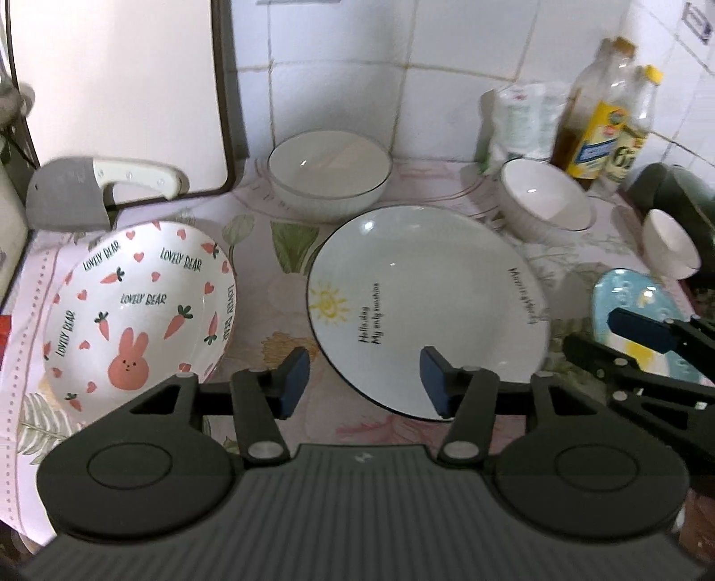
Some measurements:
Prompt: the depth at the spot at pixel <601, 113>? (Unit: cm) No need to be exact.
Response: Around 32 cm

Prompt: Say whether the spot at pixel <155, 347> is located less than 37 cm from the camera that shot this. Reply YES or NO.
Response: YES

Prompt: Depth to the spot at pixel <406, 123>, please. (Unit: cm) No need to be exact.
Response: Around 36 cm

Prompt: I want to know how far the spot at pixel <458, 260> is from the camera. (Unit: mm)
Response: Around 292 mm

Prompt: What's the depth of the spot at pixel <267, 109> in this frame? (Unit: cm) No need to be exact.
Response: Around 33 cm

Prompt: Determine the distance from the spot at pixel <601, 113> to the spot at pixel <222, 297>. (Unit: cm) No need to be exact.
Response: Around 50 cm

